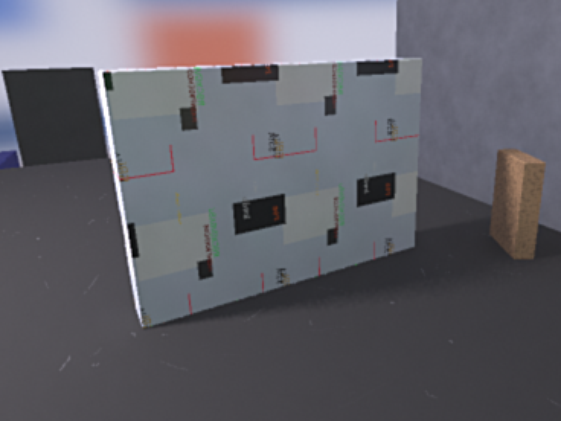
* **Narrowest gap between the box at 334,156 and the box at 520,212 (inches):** 3.2 in
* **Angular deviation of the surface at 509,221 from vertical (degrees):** 0 deg
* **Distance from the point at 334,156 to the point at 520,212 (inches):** 6.7 in
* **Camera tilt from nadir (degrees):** 70 deg
